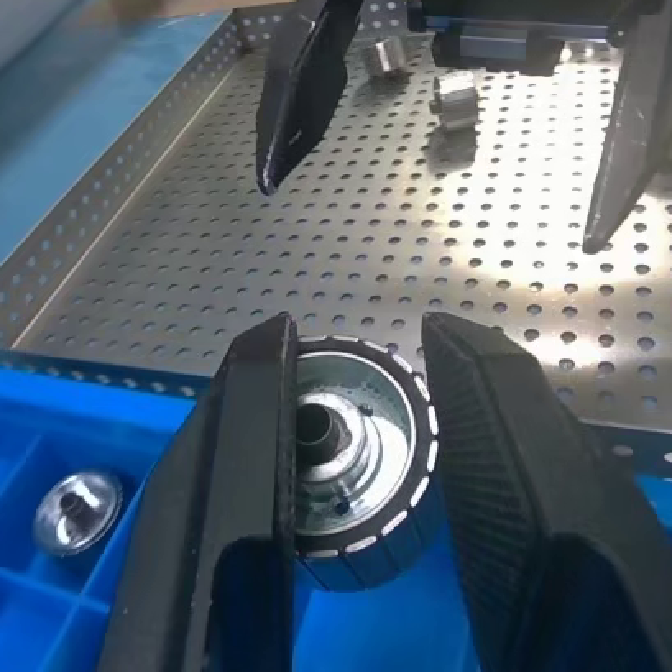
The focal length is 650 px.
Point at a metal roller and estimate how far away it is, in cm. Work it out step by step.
Location: (367, 429)
Edge pixels: (368, 342), (368, 587)
Apparent span = 587 − 342 = 245 px
True span ≈ 3.5 cm
Distance = focal length × true span / apparent span = 650 × 3.5 / 245 = 9.3 cm
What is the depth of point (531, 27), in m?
0.179
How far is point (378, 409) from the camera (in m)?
0.097
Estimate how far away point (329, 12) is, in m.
0.183
